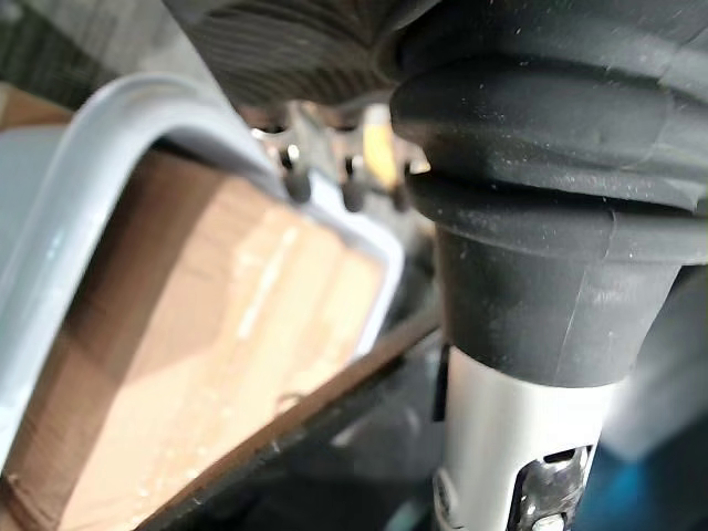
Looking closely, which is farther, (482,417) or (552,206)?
(482,417)

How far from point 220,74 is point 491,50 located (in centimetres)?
7.1

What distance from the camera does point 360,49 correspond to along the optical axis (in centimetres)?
7.5

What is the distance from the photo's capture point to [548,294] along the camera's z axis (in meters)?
0.063

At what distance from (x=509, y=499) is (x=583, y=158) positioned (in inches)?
3.63

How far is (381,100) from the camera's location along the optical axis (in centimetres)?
9.7

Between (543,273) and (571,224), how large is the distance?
0.010 meters

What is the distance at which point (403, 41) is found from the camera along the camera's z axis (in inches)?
2.59

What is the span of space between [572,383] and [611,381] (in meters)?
0.011

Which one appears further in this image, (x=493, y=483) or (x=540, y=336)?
(x=493, y=483)

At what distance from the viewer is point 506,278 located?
0.221 ft

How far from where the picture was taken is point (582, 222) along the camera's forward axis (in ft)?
0.178

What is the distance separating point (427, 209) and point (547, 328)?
34mm

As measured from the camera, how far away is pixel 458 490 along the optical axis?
103 mm

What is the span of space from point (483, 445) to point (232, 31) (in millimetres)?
120

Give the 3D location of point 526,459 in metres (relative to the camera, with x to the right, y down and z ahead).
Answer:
(0.043, 0.048, 0.089)

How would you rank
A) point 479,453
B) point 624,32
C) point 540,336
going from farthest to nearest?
point 479,453 > point 540,336 > point 624,32

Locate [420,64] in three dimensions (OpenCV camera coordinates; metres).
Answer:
(0.011, -0.041, 0.065)

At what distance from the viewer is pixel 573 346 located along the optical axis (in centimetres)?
6.7

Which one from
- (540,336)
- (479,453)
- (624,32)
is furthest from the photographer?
(479,453)

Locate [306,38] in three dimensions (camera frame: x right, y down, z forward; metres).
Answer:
(-0.012, -0.053, 0.074)

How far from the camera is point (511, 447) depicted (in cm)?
8.9

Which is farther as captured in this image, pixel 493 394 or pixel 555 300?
pixel 493 394
